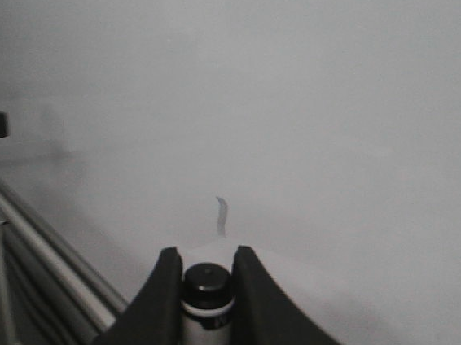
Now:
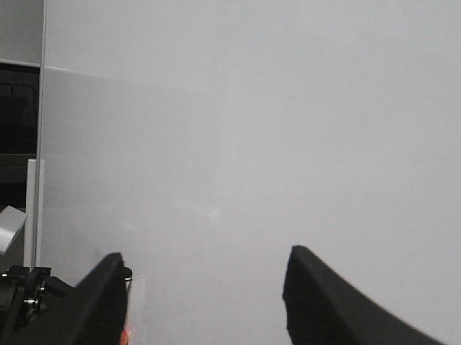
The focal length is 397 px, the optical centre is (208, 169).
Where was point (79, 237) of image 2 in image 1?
[16, 55]
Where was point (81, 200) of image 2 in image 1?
[11, 16]
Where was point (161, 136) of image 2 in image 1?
out of view
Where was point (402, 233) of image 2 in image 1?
out of view
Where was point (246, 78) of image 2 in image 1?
out of view
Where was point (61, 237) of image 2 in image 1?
out of view
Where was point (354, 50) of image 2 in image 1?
out of view
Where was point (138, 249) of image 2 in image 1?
[72, 22]
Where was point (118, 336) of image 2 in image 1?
on the gripper
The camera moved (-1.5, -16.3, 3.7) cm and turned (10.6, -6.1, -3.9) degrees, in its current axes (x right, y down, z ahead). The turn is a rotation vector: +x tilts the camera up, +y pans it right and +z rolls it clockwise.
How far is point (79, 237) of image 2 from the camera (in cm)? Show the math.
Same point in image 1: (16, 55)
Lens distortion: small
With the camera's turn undone = (16, 55) rotated by (-10.6, 6.1, 3.9) degrees = (77, 124)
Shift in y = 124 − 237 = -113 px
Pixels from centre = 124 − 169 = -45 px
Depth = (focal length × move down − pixels from centre × move ahead) ÷ shift = (397 × (-16.3) − (-45) × 3.7) ÷ (-113) = (-6471.1 − (-166.5)) ÷ (-113) = -6304.6 ÷ (-113) = 55.8 cm
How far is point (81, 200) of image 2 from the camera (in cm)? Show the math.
Same point in image 1: (11, 16)
Lens distortion: small
With the camera's turn undone = (11, 16) rotated by (-10.6, 6.1, 3.9) degrees = (77, 90)
Shift in y = 90 − 200 = -110 px
Pixels from centre = 90 − 169 = -79 px
Depth = (focal length × move down − pixels from centre × move ahead) ÷ shift = (397 × (-16.3) − (-79) × 3.7) ÷ (-110) = (-6471.1 − (-292.3)) ÷ (-110) = -6178.8 ÷ (-110) = 56.2 cm
